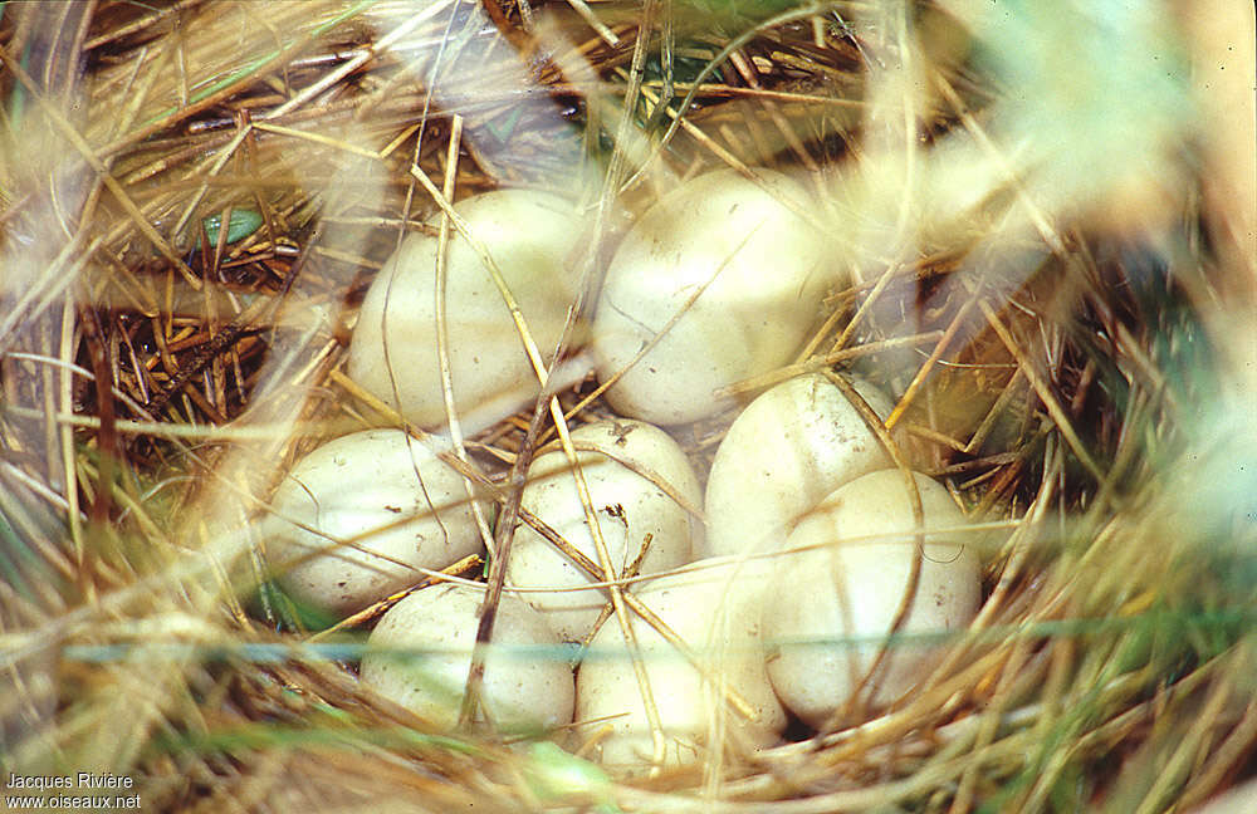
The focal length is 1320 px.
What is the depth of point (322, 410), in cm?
24.5
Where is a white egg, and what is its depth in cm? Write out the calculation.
Position in the image: (867, 593)
Edges: (795, 711), (938, 485)
Size in the image = √((938 - 795)² + (711 - 485)²) = 267 px
True size ≈ 4.0 cm
Distance from the camera = focal length · true size / size in the image = 1320 · 4.0 / 267 = 19.8 cm
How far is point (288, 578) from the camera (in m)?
0.221
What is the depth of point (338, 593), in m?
0.221
